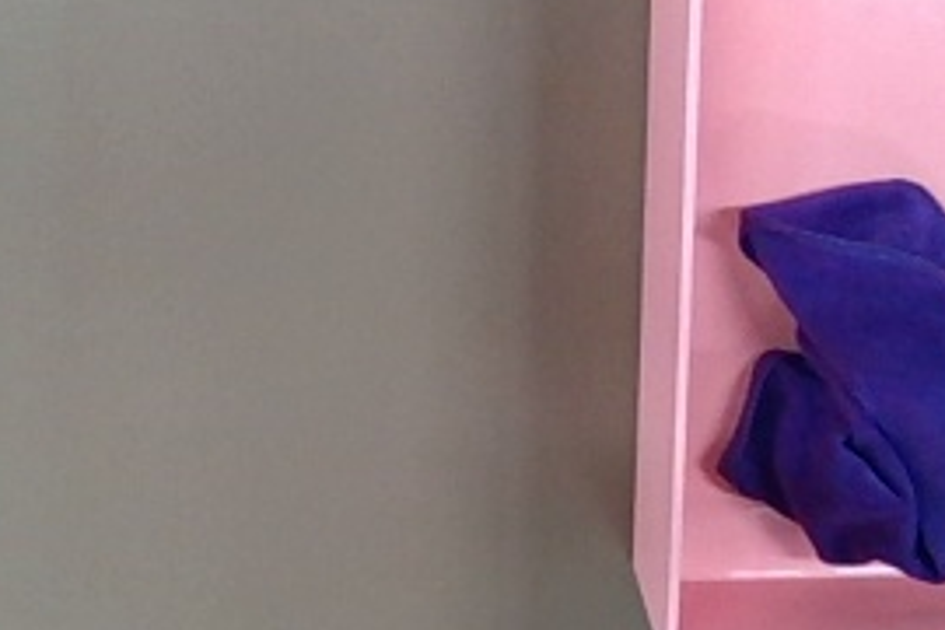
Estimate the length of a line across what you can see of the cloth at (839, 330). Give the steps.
Actual size ≈ 16.5 cm
Edge pixels: (802, 196), (907, 574)
Size in pixels = sqrt((907 - 802)^2 + (574 - 196)^2) = 392 px
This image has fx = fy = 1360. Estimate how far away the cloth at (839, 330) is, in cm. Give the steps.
Depth = focal length * actual size / size in pixels = 1360 * 16.5 / 392 = 57.2 cm
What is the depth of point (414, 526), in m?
0.621
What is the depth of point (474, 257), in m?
0.595
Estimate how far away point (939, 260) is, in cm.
57.7
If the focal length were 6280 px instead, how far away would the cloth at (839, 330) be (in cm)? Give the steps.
Depth = focal length * actual size / size in pixels = 6280 * 16.5 / 392 = 264.3 cm
